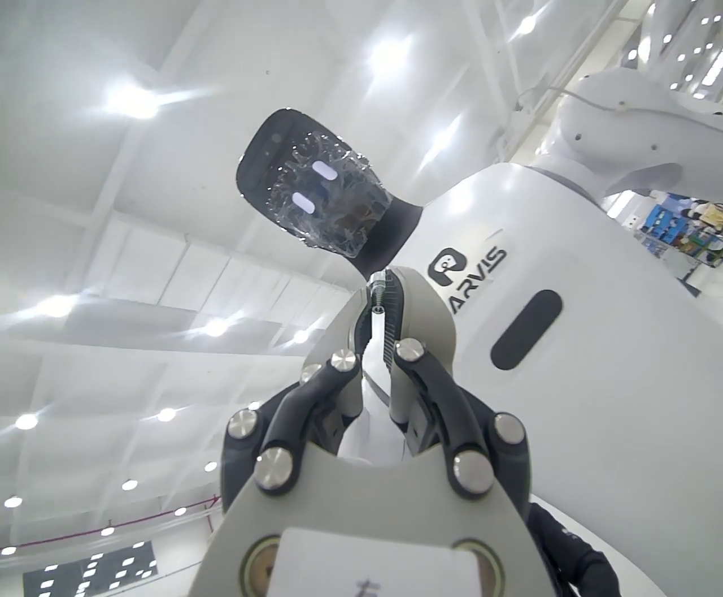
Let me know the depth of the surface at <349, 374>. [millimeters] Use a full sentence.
The distance from the camera to the surface at <349, 374> is 84 mm.
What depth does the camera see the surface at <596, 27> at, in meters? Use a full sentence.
The surface at <596, 27> sits 3.807 m from the camera.
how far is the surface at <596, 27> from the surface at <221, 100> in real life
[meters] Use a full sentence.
Taking depth into account, the surface at <221, 100> and the surface at <596, 27> are 5.500 m apart.
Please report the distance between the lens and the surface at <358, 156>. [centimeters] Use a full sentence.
The range from the camera to the surface at <358, 156> is 37.3 cm.
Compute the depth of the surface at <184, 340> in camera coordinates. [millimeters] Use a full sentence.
Seen from the camera, the surface at <184, 340> lies at a depth of 4525 mm.
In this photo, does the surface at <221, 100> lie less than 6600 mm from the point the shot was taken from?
yep
